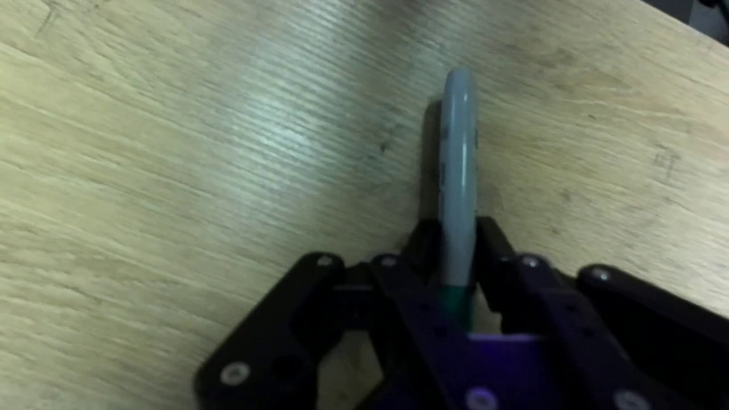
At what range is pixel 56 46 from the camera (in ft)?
0.560

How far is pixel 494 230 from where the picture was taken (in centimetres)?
15.2

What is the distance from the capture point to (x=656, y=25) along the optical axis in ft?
0.709

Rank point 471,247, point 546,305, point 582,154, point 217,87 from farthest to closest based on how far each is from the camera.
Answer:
point 582,154, point 217,87, point 471,247, point 546,305

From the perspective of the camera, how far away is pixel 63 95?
0.554 feet

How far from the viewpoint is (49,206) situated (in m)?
0.163

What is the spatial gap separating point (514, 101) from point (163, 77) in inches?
6.18

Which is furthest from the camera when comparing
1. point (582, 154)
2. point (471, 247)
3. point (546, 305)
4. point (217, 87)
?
point (582, 154)

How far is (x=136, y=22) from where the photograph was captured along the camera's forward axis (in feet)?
0.581

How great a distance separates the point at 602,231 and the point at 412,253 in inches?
4.56

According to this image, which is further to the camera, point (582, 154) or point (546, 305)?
point (582, 154)

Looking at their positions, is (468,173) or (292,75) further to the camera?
(292,75)

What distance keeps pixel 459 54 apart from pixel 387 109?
1.78 inches

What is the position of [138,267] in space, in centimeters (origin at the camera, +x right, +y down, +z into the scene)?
(-9.1, 2.4, 16.6)

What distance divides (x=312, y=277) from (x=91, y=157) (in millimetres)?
115

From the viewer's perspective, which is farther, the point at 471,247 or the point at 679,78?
the point at 679,78

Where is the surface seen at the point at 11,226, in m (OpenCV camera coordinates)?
(-0.136, 0.008, 0.160)

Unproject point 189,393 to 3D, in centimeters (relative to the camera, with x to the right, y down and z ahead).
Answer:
(-3.3, 3.4, 7.7)

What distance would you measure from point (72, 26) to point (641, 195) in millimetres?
266

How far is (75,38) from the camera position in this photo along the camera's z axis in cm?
17.2

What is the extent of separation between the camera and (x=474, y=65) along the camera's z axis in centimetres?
19.8

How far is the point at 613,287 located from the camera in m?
0.113

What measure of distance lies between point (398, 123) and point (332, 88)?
1.31 inches
